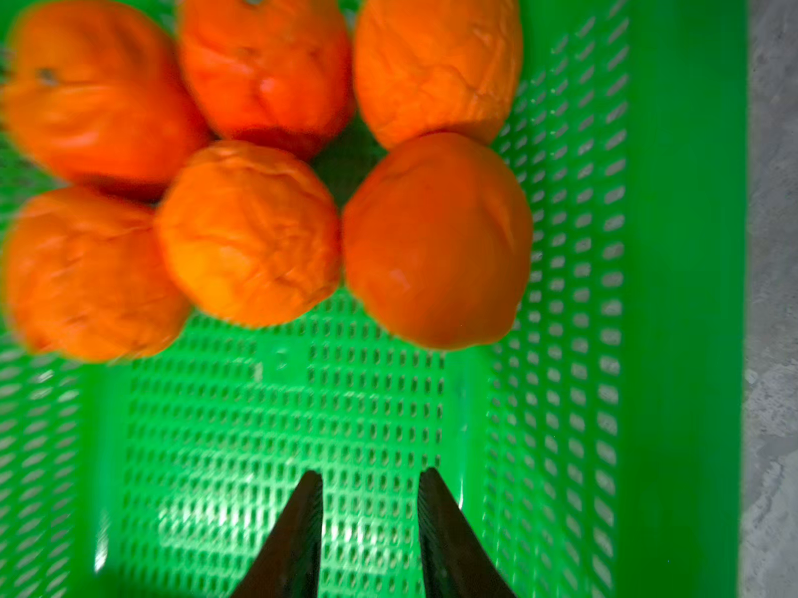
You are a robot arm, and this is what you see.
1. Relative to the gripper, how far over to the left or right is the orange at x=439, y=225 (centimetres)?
2.3 centimeters to the right, more or less.
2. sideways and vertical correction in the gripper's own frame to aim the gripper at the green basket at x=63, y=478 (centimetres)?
In the gripper's frame, pointing the fingers straight at the green basket at x=63, y=478 calls for a shift of 15.5 centimeters to the left and 6.7 centimeters down.
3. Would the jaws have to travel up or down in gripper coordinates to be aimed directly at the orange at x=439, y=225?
For pointing at the orange at x=439, y=225, the required vertical shift in the gripper's frame is up.
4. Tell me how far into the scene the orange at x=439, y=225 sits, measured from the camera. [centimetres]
The camera is 10.6 centimeters from the orange at x=439, y=225.
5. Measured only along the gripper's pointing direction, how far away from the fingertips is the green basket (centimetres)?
Around 5.1 centimeters to go.
